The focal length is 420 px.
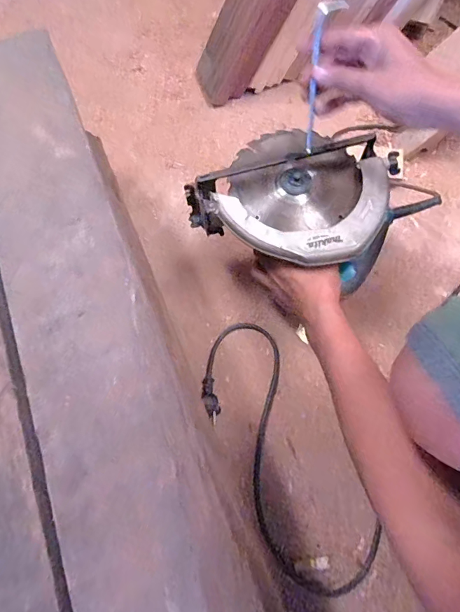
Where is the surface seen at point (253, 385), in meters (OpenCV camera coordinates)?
(0.036, 0.118, 0.676)

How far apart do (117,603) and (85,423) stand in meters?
0.113

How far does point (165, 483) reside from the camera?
328mm

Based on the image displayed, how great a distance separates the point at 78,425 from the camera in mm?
336

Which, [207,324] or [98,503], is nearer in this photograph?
[98,503]

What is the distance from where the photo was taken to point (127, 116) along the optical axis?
850mm

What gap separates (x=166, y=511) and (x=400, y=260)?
22.85 inches

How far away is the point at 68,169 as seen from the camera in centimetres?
40.6

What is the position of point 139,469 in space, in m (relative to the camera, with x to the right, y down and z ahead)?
(-0.067, 0.118, 0.331)

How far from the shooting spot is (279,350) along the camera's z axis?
69.1cm

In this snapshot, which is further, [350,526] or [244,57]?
[244,57]

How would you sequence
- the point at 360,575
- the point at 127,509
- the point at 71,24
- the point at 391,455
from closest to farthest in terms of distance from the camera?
the point at 127,509
the point at 391,455
the point at 360,575
the point at 71,24

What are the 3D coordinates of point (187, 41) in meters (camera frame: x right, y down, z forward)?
(-0.105, -0.648, 0.930)

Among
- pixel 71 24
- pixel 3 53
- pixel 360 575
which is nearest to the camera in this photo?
pixel 3 53

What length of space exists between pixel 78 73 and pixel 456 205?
33.48 inches

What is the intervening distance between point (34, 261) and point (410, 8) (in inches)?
38.08

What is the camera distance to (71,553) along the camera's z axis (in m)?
0.312

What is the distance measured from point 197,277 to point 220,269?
1.71 inches

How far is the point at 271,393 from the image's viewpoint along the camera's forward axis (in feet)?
2.223

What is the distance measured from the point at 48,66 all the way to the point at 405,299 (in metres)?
0.636

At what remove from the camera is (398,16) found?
860mm

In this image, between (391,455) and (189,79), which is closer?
(391,455)

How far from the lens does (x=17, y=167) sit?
1.375 ft
